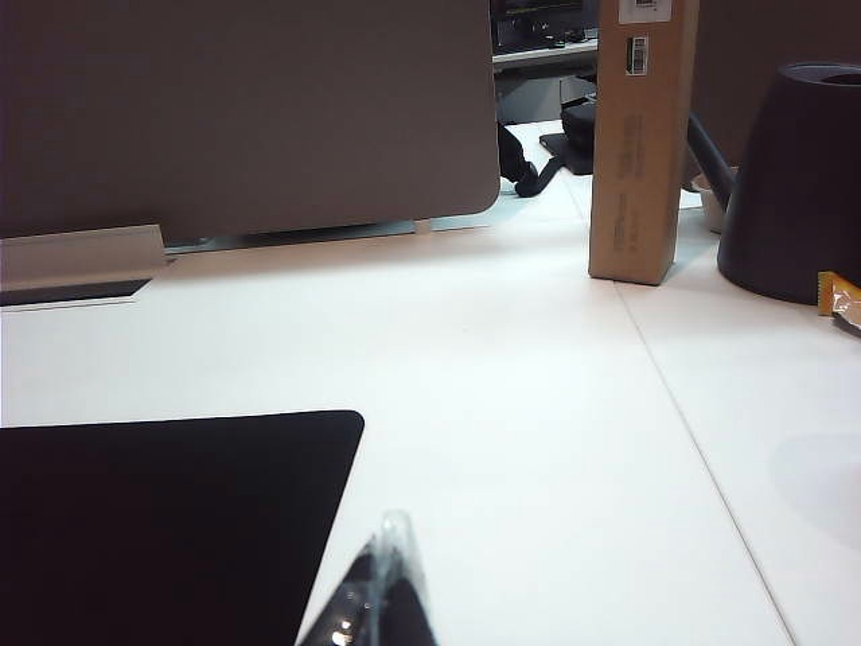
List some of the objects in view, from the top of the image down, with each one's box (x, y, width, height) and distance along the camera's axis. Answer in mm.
- brown cardboard box: [589, 0, 111, 285], 485 mm
- dark desk divider panel: [0, 0, 498, 242], 717 mm
- dark desk divider panel: [691, 0, 170, 163], 651 mm
- black kettle: [687, 63, 174, 241], 490 mm
- white paper cup: [691, 174, 34, 60], 672 mm
- black mouse pad: [0, 412, 363, 234], 335 mm

